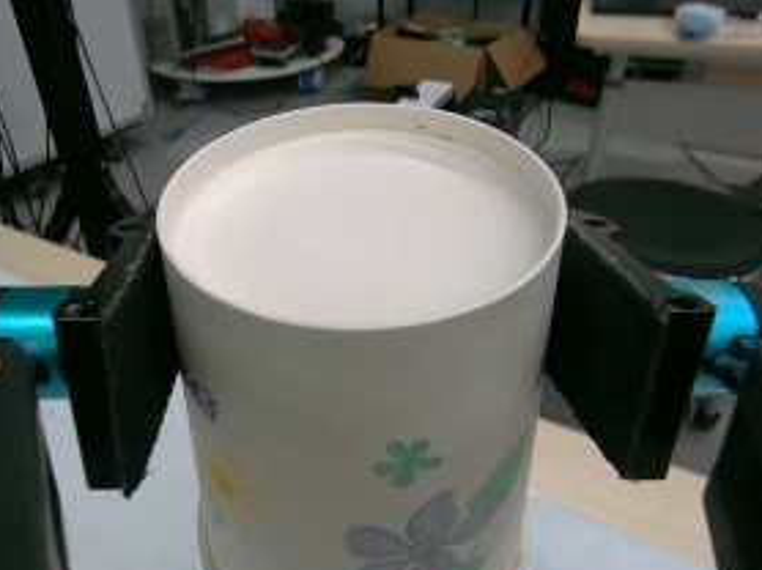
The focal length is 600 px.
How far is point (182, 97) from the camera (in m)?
2.76
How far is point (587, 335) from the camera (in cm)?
9.0
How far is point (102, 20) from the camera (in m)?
2.04
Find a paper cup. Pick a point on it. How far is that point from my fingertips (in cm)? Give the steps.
Where the fingertips would meet: pixel (356, 316), depth ~ 11.2 cm
Paper cup: pixel (360, 220), depth ~ 9.1 cm
Forward = object depth - fingertip depth = 9.1 - 11.2 = -2.1 cm
Right of the fingertips ~ -0.1 cm
Down from the fingertips ~ -1.6 cm
Distance = sqrt(forward**2 + right**2 + down**2) = sqrt((-2.1)**2 + (-0.1)**2 + (-1.6)**2) = 2.6 cm
